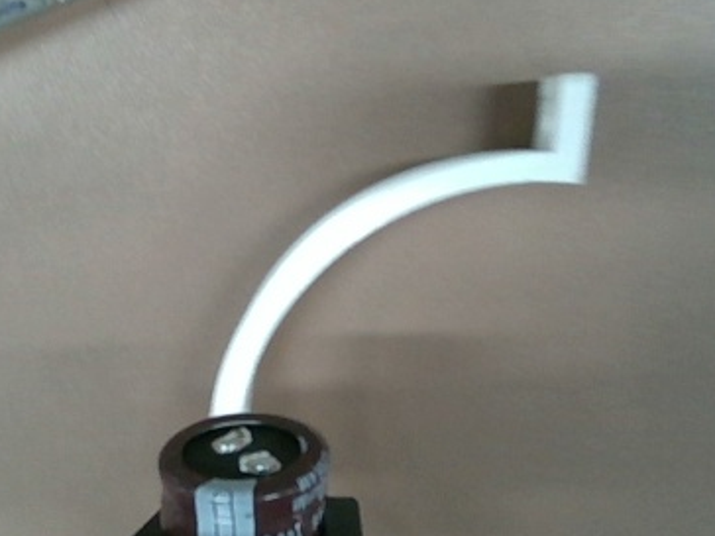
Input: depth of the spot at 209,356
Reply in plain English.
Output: Somewhere near 21.8 cm.
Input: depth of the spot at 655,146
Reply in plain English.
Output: Roughly 20.6 cm from the viewpoint.
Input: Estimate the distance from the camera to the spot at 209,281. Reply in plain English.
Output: It's roughly 21.3 cm from the lens.
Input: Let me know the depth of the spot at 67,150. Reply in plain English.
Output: The spot at 67,150 sits about 20.5 cm away.
